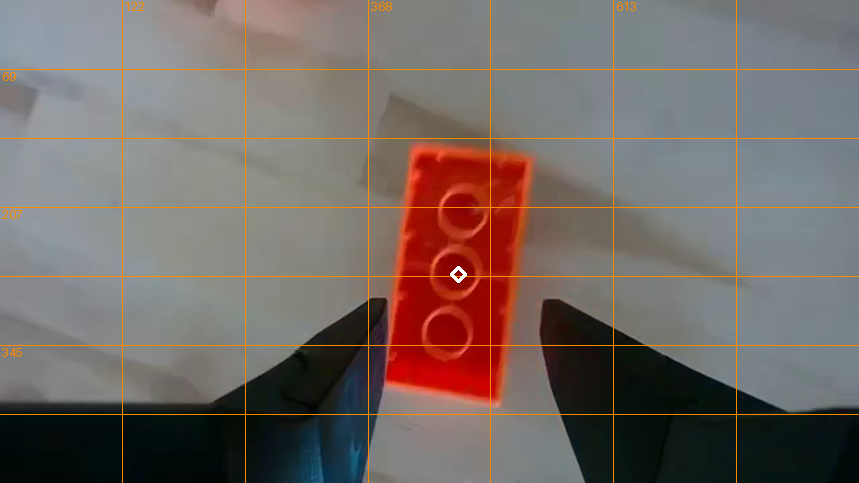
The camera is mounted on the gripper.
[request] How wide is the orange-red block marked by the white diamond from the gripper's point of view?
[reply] My estimate is 3.3 cm.
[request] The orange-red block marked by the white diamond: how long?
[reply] My estimate is 6.6 cm.
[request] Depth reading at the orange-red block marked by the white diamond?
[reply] About 11.6 cm from the camera.
